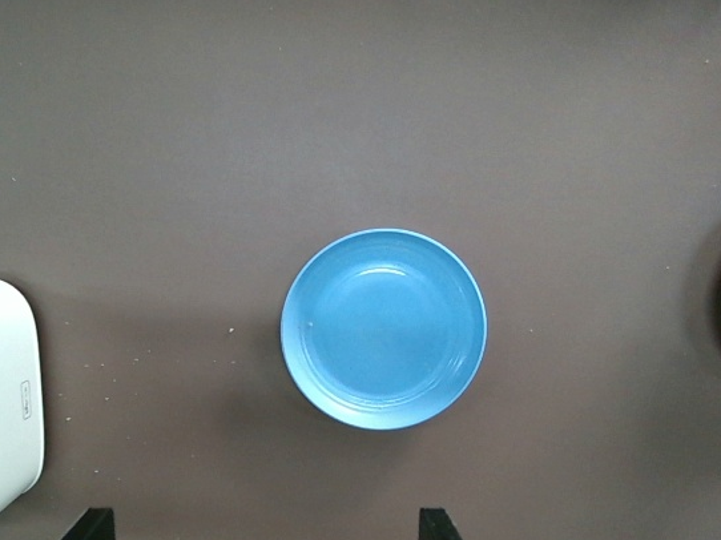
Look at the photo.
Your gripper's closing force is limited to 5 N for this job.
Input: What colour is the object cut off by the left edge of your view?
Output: White
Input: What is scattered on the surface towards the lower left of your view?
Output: Small pale specks, like crumbs, are scattered there.
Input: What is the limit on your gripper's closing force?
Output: 5 N
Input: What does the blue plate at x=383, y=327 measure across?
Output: 200mm
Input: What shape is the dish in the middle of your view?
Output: Round
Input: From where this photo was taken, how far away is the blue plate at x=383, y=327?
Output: 515mm
